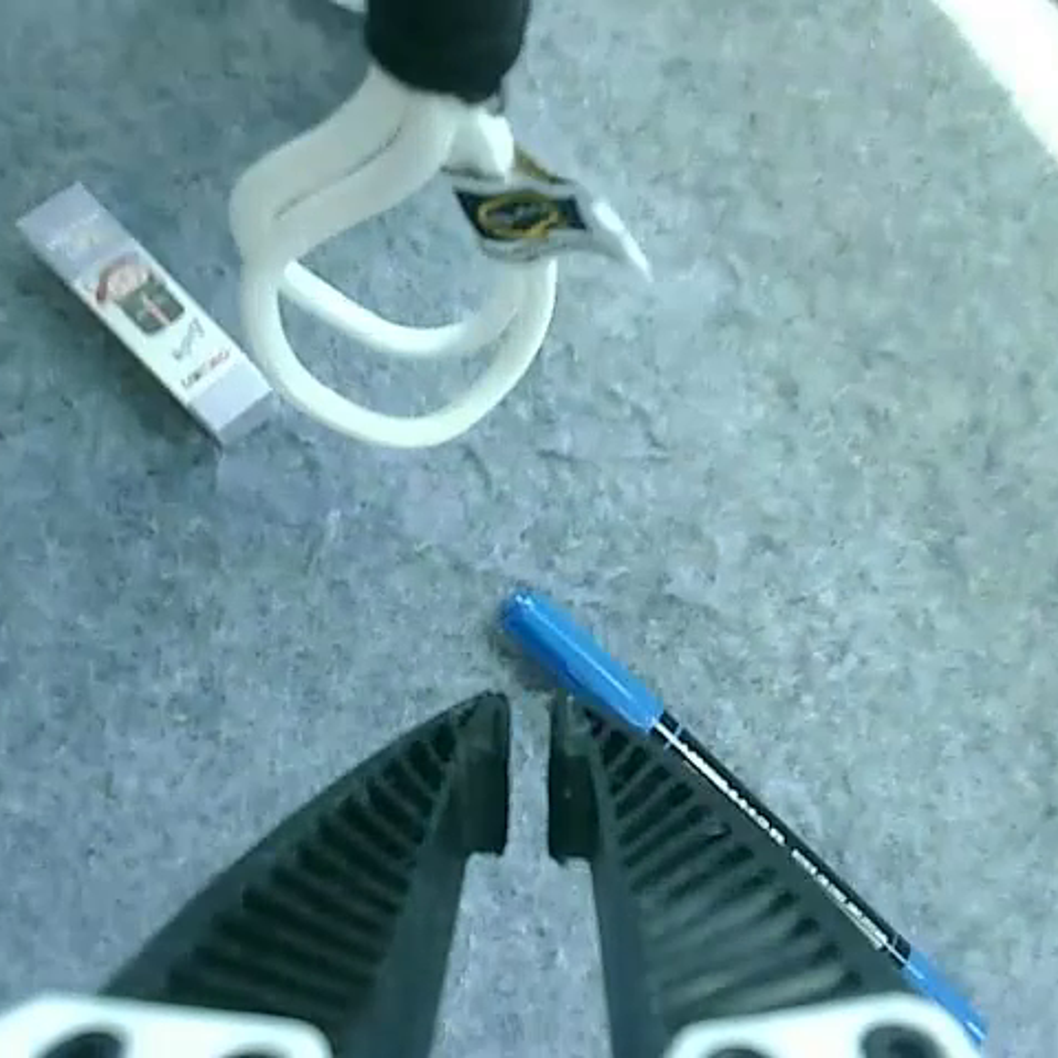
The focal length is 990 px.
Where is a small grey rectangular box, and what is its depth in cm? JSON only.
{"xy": [146, 309], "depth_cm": 20.2}
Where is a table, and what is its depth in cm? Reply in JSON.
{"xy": [999, 554], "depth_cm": 24.8}
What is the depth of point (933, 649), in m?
0.238
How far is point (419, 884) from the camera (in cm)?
9.8
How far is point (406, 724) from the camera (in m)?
0.210
